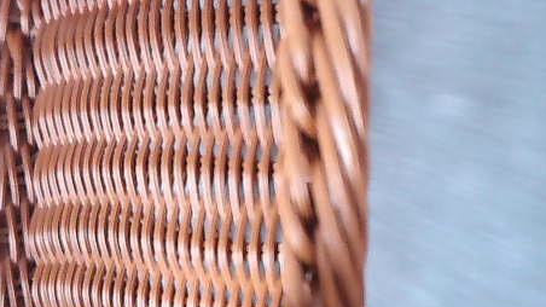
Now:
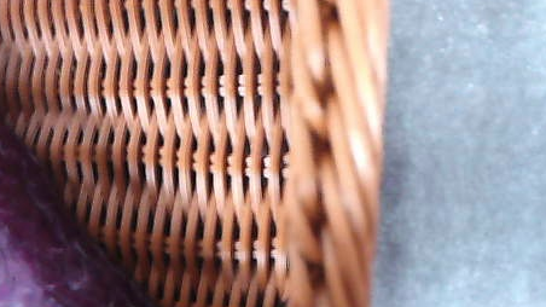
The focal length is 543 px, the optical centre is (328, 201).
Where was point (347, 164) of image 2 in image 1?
moved
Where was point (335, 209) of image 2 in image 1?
moved
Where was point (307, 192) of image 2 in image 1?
moved
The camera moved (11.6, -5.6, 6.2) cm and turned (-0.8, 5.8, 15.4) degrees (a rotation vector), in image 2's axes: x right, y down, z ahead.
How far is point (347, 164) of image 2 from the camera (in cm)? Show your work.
In image 1: it moved, so can't triangulate
Estimated depth: about 8.4 cm
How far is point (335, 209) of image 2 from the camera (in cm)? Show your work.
In image 1: it moved, so can't triangulate
Estimated depth: about 8.5 cm
